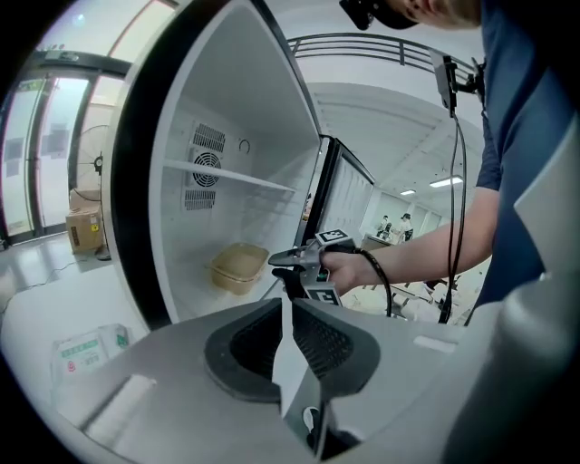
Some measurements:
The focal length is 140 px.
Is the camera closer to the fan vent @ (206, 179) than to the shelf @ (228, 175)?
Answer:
no
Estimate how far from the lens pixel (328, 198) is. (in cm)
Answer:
39.7 cm
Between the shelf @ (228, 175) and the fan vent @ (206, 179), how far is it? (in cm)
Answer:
19.7 cm
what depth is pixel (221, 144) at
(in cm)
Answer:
28.9 cm
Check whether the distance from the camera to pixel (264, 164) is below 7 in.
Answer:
no
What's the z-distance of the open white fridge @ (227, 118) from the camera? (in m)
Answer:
0.254 m
